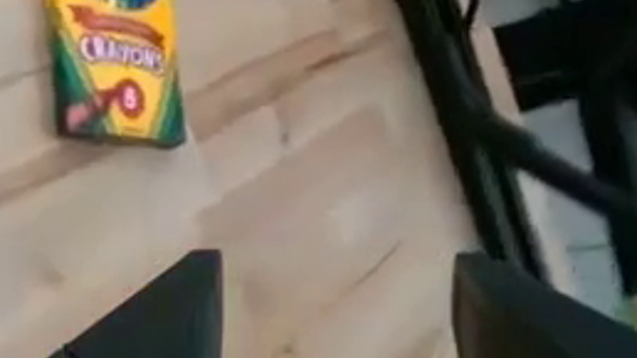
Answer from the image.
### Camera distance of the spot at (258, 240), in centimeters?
roughly 42.8 centimeters

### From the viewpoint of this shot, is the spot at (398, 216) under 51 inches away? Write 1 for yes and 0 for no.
1

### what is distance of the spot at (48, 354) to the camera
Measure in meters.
roughly 0.307 meters

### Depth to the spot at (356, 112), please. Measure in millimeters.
roughly 538 millimeters

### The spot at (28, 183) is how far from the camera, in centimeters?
roughly 31.4 centimeters

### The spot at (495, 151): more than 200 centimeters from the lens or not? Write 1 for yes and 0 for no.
0

